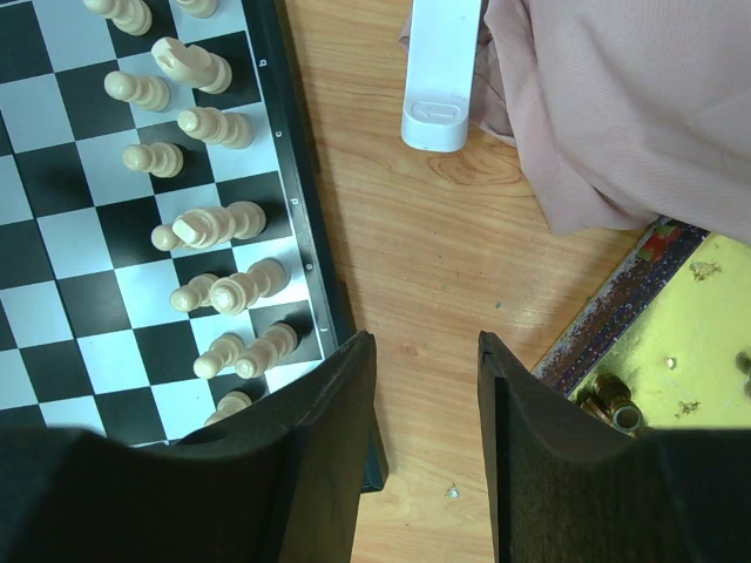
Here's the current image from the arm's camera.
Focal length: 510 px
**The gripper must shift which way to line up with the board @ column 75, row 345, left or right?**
left

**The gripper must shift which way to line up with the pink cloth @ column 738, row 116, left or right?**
right

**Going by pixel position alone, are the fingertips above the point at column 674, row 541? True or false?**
true

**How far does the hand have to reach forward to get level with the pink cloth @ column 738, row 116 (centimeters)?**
about 4.4 centimeters

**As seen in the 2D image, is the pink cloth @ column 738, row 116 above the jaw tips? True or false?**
true

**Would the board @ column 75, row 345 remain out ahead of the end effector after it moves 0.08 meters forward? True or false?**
false

